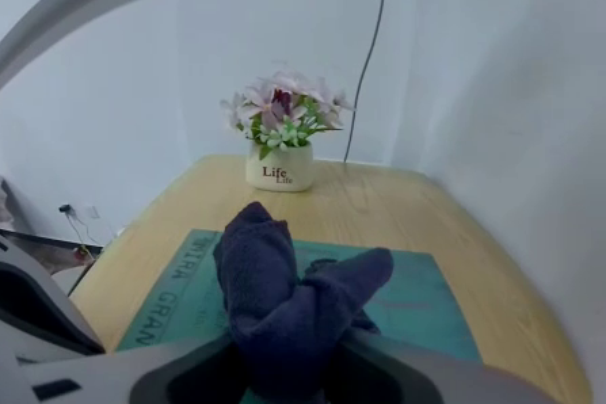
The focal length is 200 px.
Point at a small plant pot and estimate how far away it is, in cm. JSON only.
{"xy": [284, 171], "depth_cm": 33.0}
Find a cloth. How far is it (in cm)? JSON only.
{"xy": [286, 323], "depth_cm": 8.2}
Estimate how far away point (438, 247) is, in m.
0.26
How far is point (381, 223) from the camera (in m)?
0.30
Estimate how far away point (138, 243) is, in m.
0.23
